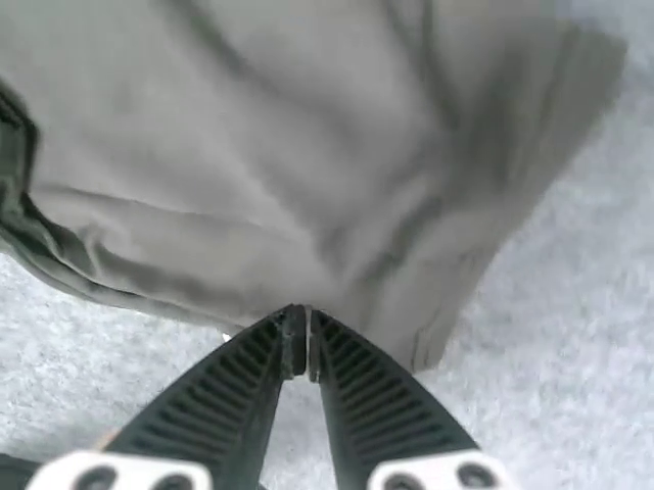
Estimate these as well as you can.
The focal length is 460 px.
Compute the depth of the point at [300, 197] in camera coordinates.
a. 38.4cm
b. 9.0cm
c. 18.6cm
c
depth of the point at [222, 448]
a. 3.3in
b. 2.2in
a
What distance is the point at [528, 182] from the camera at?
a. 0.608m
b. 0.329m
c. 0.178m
c
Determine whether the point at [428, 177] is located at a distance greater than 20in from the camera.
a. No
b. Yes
a
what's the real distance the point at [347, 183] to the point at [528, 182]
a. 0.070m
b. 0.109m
a
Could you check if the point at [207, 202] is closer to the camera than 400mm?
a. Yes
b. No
a
